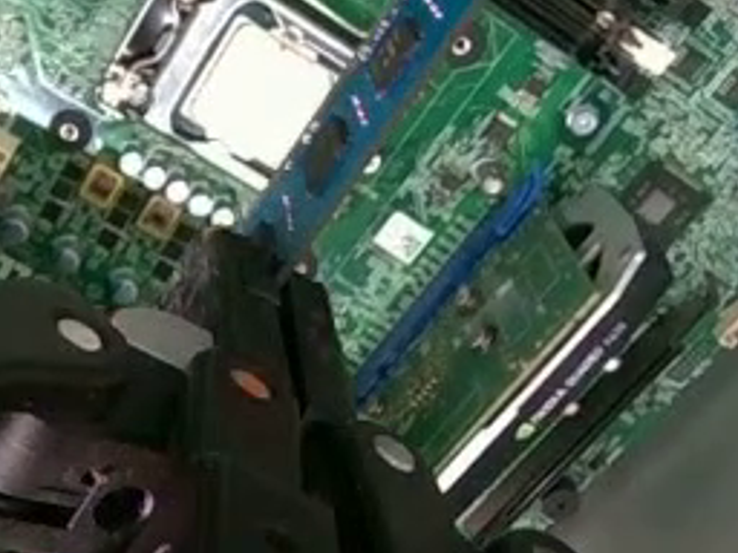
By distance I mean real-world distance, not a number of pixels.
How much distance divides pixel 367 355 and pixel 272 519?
0.250 metres

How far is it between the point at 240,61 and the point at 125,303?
0.076m

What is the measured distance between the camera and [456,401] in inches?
11.36

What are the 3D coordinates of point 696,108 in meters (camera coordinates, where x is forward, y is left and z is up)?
(0.322, -0.084, 0.043)

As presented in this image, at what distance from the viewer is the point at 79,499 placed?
0.111 metres

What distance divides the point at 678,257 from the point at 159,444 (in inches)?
9.77

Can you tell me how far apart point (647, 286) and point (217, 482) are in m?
0.186

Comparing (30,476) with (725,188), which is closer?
(30,476)

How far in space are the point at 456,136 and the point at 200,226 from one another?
7.4cm

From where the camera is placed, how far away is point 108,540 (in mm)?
113

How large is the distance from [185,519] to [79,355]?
23 mm

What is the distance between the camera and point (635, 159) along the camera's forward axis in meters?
0.327

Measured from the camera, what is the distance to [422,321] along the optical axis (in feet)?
1.079

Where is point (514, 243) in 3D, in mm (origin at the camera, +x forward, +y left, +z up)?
(310, -37, 8)

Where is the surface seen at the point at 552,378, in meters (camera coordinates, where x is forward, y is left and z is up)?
(0.271, -0.041, -0.024)

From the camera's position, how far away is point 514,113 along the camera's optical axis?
31.9cm

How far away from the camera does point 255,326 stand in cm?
14.5

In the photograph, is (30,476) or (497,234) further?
(497,234)

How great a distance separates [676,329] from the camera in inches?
13.55

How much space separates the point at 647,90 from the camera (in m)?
0.318

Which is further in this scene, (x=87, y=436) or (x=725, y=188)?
(x=725, y=188)
